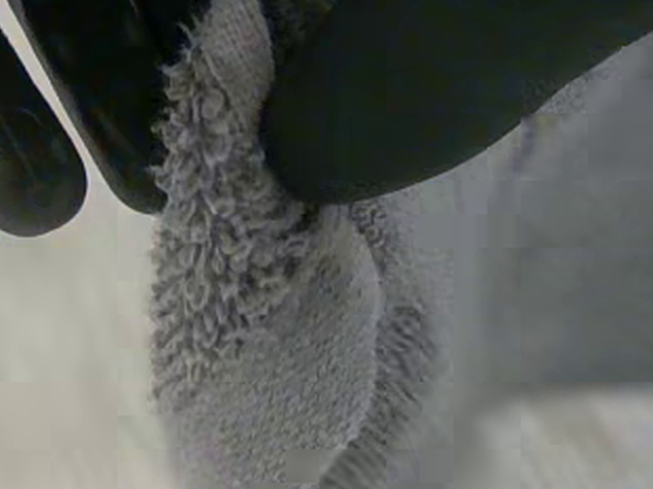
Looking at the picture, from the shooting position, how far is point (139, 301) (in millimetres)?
582

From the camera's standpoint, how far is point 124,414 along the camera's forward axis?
573mm

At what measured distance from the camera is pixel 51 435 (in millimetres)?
563

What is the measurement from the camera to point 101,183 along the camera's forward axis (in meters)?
0.582

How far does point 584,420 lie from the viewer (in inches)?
25.09

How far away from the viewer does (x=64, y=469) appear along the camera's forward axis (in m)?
0.562

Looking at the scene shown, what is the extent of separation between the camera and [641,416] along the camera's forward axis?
0.646 meters

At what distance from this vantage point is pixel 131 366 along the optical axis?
577 millimetres

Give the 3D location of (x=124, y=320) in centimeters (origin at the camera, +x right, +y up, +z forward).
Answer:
(-14.4, -5.4, 57.9)

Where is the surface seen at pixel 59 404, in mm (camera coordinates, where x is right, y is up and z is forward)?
(-187, -112, 566)

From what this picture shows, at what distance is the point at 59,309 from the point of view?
1.875 ft
